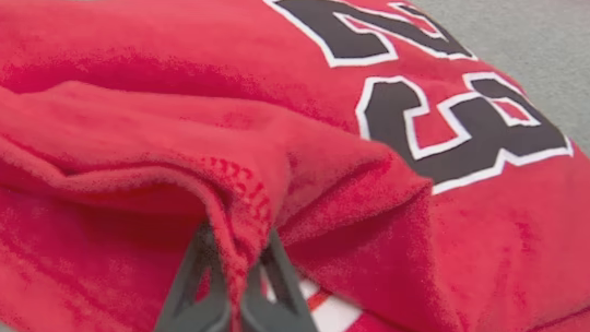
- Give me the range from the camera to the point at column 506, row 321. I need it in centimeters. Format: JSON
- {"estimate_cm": 14.6}
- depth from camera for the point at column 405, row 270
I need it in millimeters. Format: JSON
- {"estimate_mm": 140}
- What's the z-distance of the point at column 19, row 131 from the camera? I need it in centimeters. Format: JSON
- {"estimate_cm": 11.4}
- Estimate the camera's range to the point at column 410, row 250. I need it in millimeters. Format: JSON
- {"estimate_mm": 140}
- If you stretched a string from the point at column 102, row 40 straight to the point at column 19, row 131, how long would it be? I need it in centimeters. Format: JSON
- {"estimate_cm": 4.5}
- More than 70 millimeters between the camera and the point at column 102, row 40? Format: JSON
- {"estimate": true}
